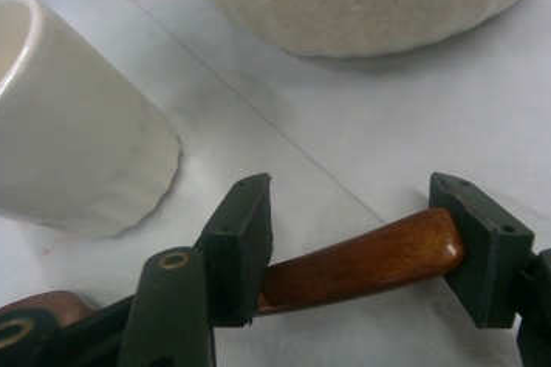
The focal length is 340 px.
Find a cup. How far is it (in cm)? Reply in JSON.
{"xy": [62, 141], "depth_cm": 9.5}
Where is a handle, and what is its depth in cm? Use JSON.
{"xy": [364, 264], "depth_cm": 7.9}
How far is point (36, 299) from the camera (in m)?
0.11
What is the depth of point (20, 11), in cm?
10.2
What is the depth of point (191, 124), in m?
0.15
